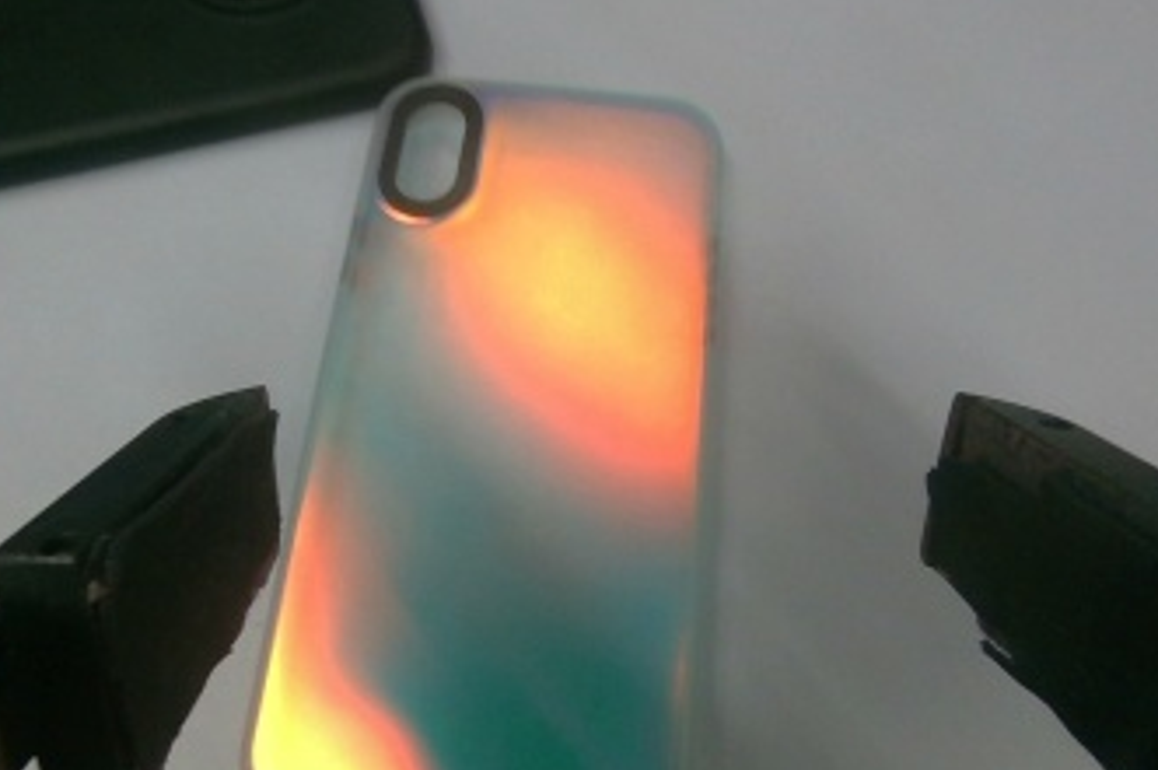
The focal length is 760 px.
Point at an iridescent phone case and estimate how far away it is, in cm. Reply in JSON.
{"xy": [537, 460], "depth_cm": 14.8}
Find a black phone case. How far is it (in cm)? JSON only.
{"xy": [47, 57], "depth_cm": 16.3}
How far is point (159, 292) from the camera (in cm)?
15.8
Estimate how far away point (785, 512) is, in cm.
14.5
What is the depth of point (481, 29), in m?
0.18
